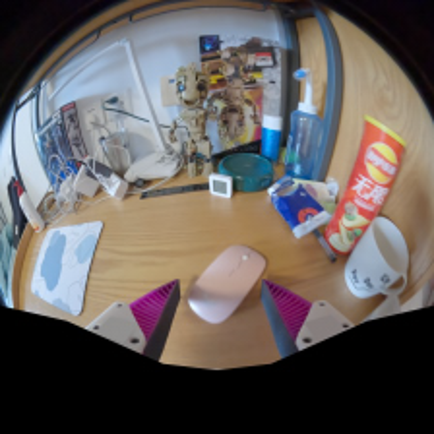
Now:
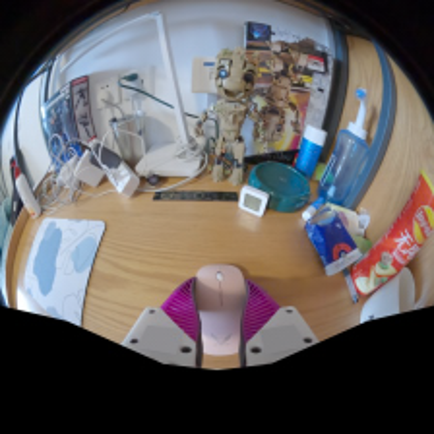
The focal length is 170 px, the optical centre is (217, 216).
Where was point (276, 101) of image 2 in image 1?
[233, 101]
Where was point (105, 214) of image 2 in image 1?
[102, 215]
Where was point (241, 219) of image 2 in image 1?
[213, 203]
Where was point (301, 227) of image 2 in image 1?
[268, 202]
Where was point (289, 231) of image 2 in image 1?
[256, 206]
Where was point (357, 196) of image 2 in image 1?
[321, 168]
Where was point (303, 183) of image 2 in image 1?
[266, 165]
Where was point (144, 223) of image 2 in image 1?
[134, 217]
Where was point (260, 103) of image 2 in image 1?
[220, 105]
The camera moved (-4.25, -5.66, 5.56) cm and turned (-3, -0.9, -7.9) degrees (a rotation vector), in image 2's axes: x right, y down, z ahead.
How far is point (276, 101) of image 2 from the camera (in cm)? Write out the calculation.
Match in image 1: (233, 101)
Lens distortion: too large to triangulate
Depth: about 30.5 cm
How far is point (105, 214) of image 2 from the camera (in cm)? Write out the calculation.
Match in image 1: (102, 215)
Lens distortion: too large to triangulate
Depth: about 31.1 cm
